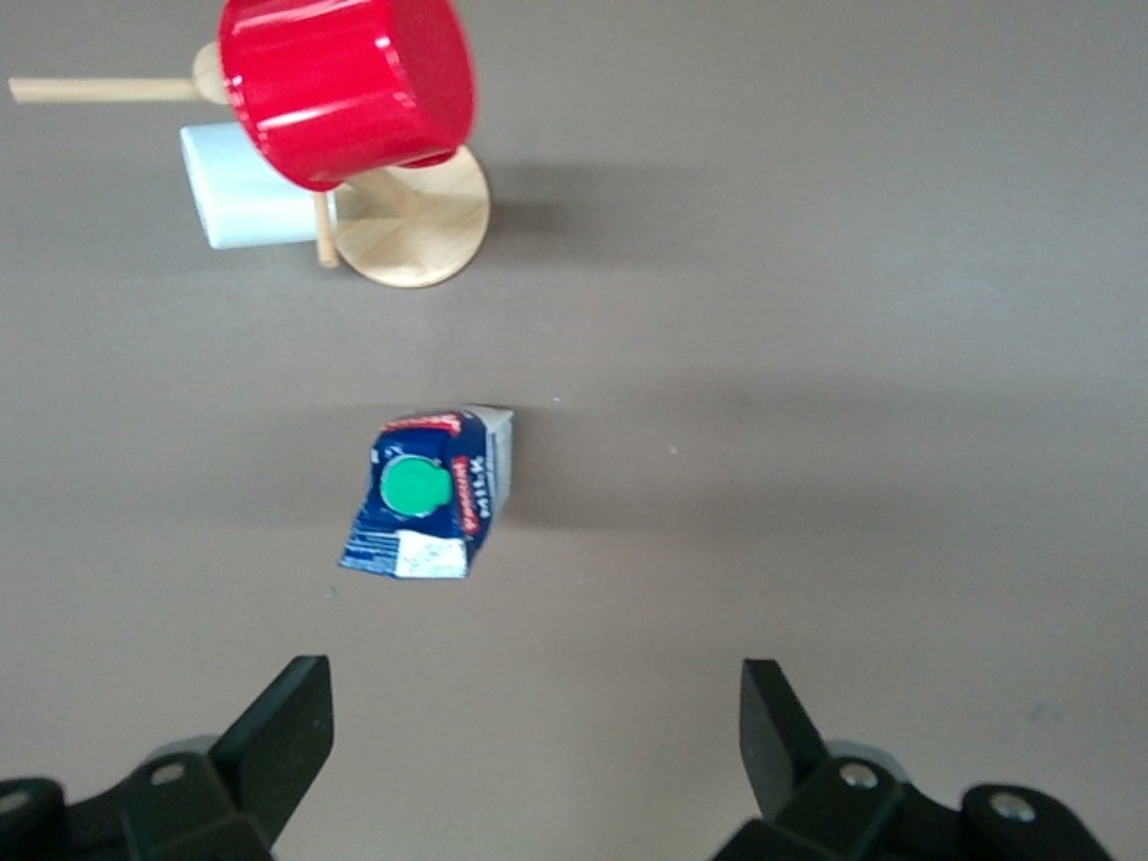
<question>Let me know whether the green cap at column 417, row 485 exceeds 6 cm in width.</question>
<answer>no</answer>
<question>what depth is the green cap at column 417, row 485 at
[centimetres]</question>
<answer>approximately 37.3 cm</answer>
